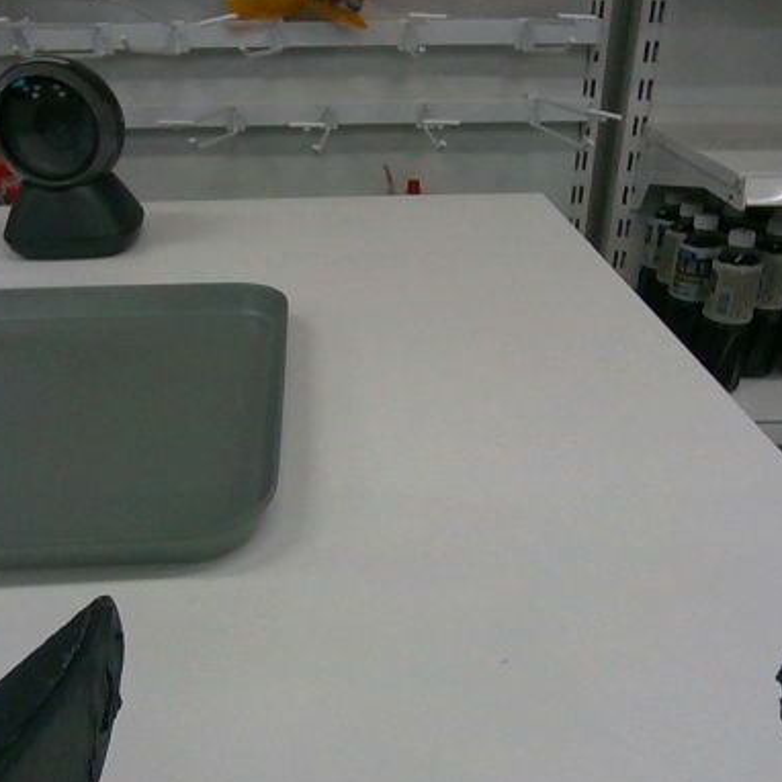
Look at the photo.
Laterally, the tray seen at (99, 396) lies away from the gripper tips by 15.8 centimetres left.
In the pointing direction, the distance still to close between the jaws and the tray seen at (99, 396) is 29.3 centimetres.
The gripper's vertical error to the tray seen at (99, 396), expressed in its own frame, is 12.5 centimetres down.
